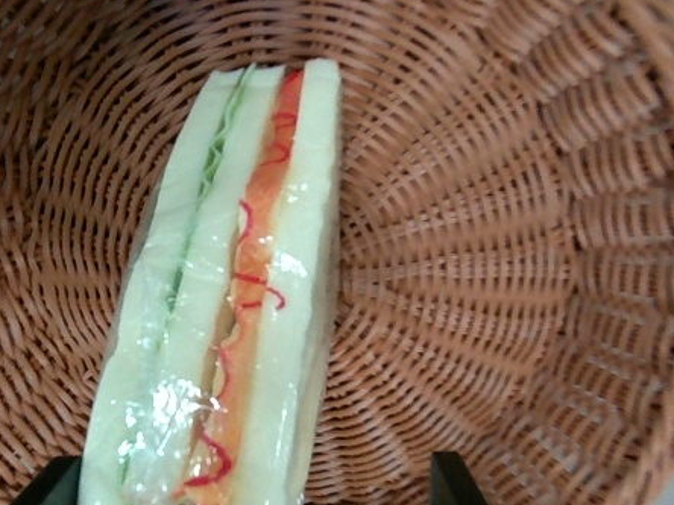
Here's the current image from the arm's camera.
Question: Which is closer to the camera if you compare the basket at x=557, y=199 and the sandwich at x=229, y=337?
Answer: sandwich

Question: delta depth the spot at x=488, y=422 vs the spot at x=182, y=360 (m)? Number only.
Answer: 0.096

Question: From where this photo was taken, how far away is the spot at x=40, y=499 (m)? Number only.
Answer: 0.121

